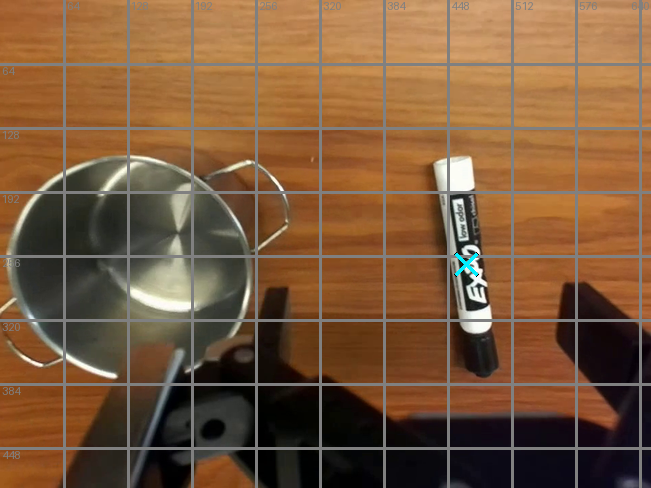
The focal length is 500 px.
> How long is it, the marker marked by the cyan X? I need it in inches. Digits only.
4.9
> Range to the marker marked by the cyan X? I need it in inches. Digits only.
10.3
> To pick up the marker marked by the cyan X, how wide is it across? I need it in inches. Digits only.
0.7
